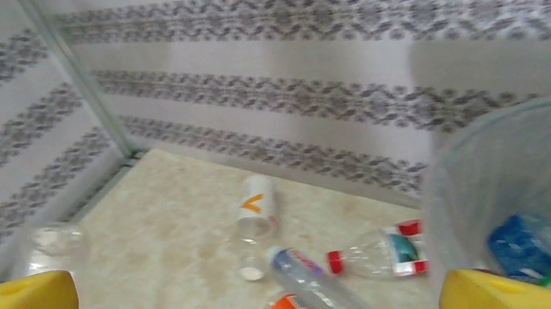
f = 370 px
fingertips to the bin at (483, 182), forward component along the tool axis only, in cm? roughly 23.8 cm
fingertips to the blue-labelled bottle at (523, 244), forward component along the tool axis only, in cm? roughly 22.1 cm
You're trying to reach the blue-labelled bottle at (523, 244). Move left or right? right
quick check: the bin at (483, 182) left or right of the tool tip right
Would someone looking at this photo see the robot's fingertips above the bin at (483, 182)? no
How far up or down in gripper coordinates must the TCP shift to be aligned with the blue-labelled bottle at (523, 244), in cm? down by 17.5 cm
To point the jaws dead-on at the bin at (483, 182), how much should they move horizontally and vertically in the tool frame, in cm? right by 22.0 cm / down by 11.3 cm
